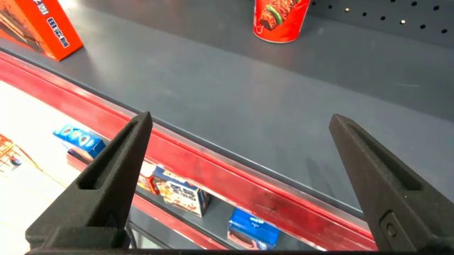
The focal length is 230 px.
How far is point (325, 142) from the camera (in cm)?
23.7
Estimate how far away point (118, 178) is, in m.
0.083
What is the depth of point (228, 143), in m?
0.234
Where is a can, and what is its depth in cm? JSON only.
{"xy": [279, 14], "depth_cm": 30.9}
